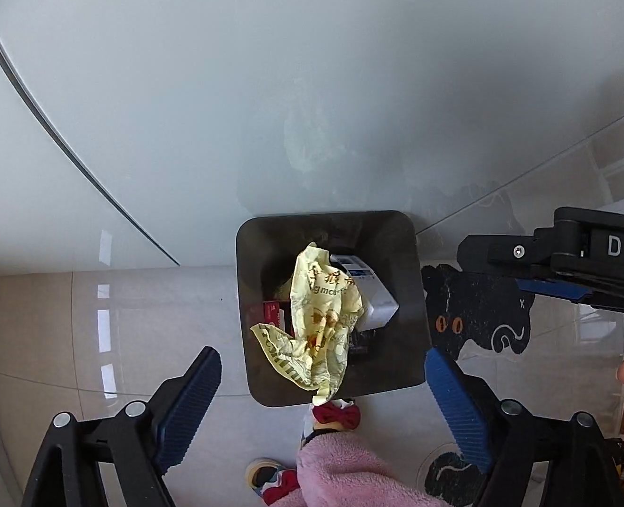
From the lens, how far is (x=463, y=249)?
12.7 cm

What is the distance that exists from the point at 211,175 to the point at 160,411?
7.59 inches

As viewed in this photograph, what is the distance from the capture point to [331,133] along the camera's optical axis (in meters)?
0.180

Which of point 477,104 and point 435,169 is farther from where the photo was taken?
point 435,169

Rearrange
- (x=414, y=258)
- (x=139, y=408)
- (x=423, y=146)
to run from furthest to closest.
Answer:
(x=414, y=258) > (x=423, y=146) > (x=139, y=408)

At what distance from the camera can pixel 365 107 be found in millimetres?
153

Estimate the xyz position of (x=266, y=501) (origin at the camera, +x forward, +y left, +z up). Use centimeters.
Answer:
(45.9, 11.0, -54.2)

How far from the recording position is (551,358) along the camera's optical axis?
789 millimetres

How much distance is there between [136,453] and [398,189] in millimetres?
279

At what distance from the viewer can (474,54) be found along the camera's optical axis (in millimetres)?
102

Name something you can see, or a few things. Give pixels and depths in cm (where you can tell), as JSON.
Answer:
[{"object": "dark square trash bin", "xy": [250, 307], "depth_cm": 28.6}, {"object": "red packet", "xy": [272, 310], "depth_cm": 29.1}, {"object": "crumpled yellow plastic bag", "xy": [320, 317]}, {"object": "black cat-shaped mat", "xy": [480, 317], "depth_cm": 74.4}, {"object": "white box", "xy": [372, 293]}]

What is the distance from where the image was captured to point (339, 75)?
127 millimetres

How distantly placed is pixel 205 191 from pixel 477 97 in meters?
0.225

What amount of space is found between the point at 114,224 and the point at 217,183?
165 mm

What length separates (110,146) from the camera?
153mm

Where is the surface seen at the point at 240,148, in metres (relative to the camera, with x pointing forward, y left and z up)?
(0.188, 0.050, 0.073)

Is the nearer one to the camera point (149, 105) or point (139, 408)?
point (139, 408)

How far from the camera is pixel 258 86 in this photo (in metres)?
0.131
